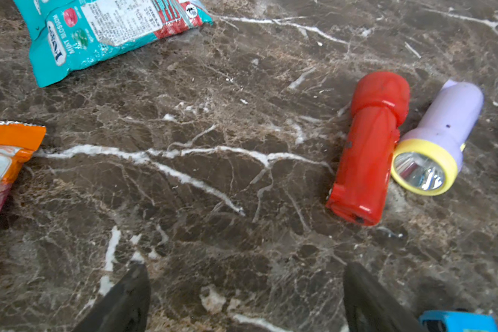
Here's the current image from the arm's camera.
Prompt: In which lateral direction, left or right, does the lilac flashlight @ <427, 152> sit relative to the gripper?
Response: right

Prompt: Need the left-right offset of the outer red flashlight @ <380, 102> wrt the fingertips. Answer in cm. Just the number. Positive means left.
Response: -11.2

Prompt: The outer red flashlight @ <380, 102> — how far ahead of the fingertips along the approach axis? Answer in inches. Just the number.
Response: 5.3

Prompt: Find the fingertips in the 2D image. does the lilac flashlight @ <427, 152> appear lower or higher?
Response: Higher

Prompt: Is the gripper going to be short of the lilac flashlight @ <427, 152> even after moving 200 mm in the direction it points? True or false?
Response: False

